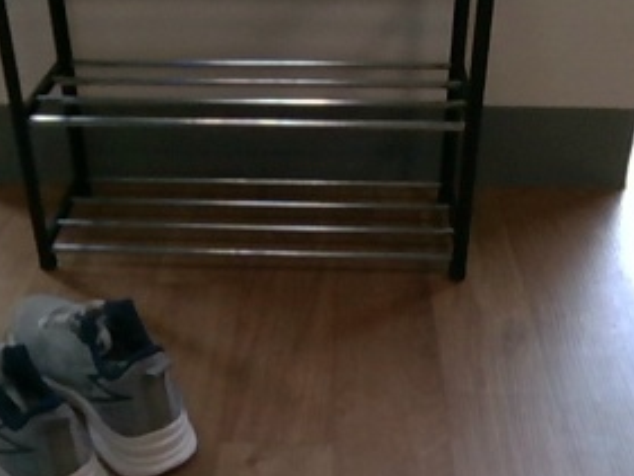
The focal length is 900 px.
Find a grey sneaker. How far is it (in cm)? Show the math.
Pixel: (93, 350)
Edge pixels: (74, 403), (153, 343)
Size in the image = √((153 − 74)² + (403 − 343)²) = 99 px
Actual size ≈ 8.7 cm
Distance from the camera = focal length × actual size ÷ size in the image = 900 × 8.7 ÷ 99 = 79.1 cm
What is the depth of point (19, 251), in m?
1.126
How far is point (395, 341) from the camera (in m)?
0.966
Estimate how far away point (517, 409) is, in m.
0.872
